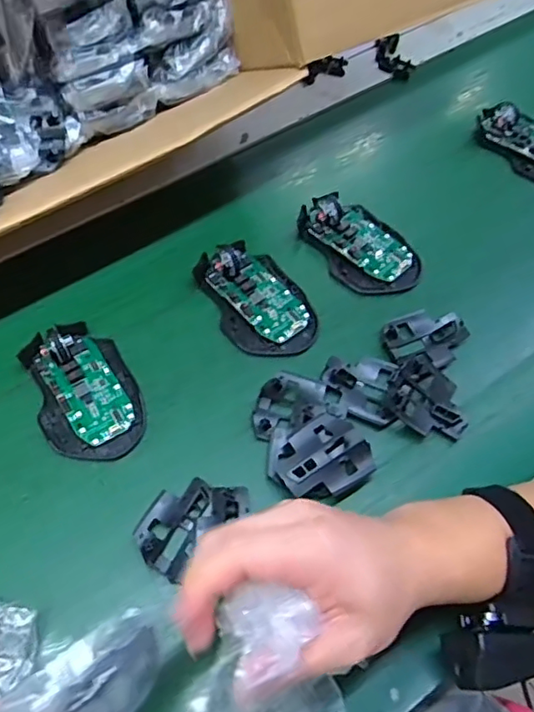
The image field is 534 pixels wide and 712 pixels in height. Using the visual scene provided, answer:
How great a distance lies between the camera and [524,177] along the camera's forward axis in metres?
0.58

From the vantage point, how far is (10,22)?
44.5cm

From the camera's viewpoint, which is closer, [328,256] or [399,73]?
[328,256]

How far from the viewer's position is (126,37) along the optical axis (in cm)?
48.5

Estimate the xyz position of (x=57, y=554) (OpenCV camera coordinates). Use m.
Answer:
(-0.142, 0.135, 0.387)

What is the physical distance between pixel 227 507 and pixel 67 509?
11.3cm

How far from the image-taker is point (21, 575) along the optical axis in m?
0.38

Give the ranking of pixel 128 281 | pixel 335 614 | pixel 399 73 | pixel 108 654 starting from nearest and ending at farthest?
pixel 108 654 → pixel 335 614 → pixel 128 281 → pixel 399 73

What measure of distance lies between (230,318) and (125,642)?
0.28 metres

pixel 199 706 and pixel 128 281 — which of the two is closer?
pixel 199 706

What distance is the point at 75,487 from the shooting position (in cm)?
40.5

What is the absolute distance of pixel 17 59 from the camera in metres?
0.45

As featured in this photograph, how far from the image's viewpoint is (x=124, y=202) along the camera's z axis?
54.7 centimetres

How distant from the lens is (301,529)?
0.28 m

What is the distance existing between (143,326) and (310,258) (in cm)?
15.9

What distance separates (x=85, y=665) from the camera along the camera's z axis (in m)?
0.23

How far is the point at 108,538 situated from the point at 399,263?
1.055ft

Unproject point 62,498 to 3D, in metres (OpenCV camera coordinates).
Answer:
(-0.144, 0.100, 0.402)

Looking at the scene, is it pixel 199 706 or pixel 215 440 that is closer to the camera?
pixel 199 706

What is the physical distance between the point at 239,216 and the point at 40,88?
0.20m

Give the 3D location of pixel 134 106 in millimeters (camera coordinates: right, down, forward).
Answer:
(-113, -212, 508)

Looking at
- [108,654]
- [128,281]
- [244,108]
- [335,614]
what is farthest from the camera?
[128,281]

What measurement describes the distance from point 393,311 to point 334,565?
0.27 meters
